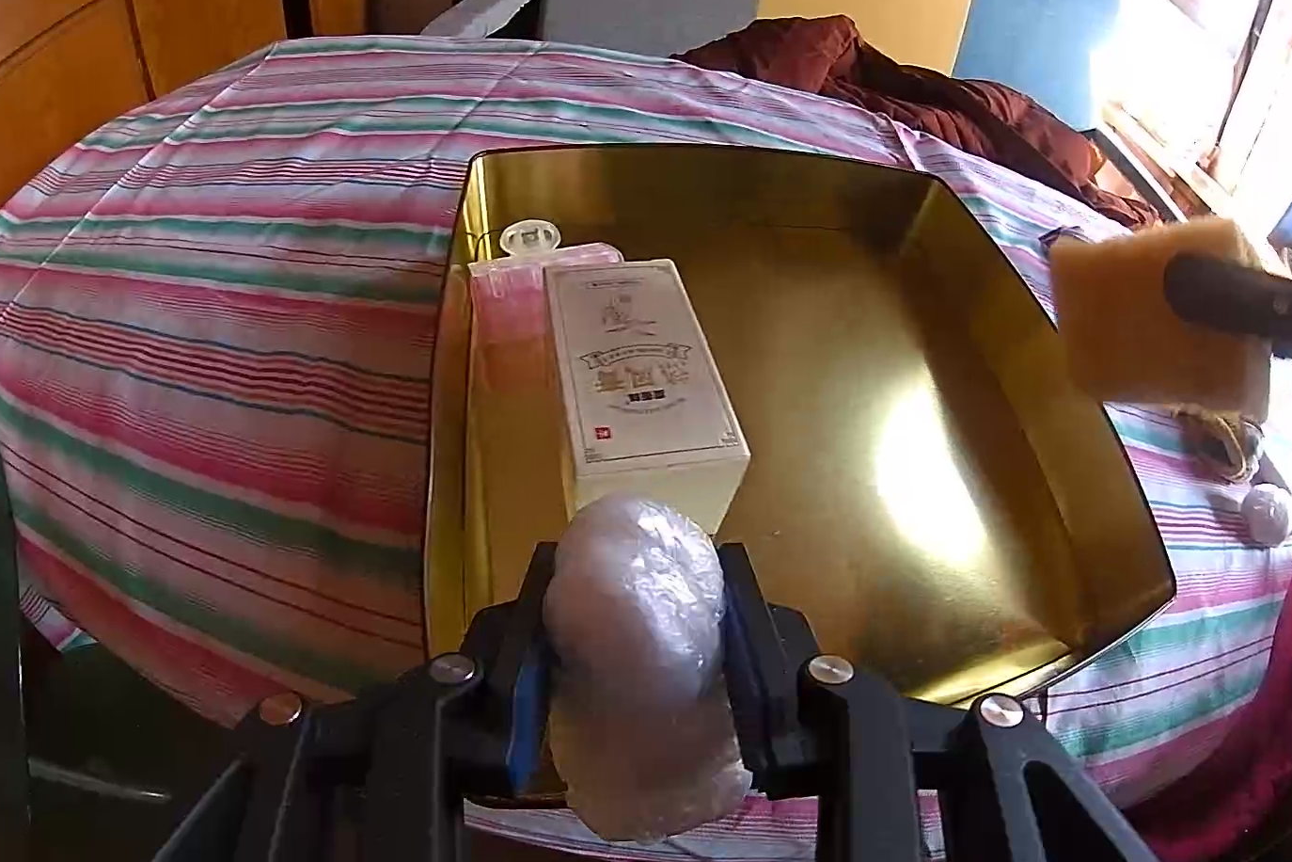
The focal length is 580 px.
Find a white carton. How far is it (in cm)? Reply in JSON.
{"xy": [653, 429], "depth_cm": 17.0}
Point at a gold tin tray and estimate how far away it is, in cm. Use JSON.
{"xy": [936, 497], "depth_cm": 23.0}
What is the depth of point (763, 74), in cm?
54.8
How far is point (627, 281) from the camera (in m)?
0.212
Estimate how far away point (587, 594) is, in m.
0.089
